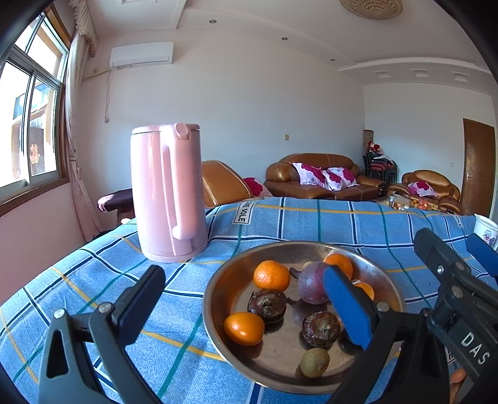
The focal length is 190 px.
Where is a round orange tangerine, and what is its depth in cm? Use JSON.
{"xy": [271, 275], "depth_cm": 21.4}
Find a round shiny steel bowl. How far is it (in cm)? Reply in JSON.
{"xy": [215, 298], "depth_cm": 19.0}
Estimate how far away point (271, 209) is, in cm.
39.3
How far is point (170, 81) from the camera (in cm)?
183.7
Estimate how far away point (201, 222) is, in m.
0.34
